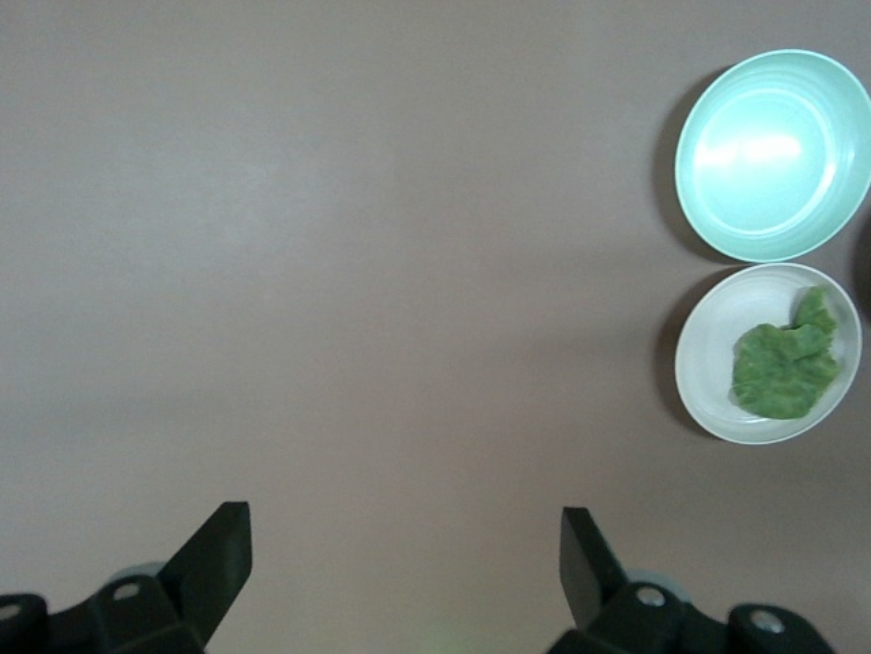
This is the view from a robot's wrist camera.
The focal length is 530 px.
1. how wide would u say the lettuce @ (783, 368) is
Give it in cm. Roughly is fine.
12 cm.
2. So how far away from us is the beige plate @ (705, 388) in this picture in cm? Roughly is fine.
58 cm.
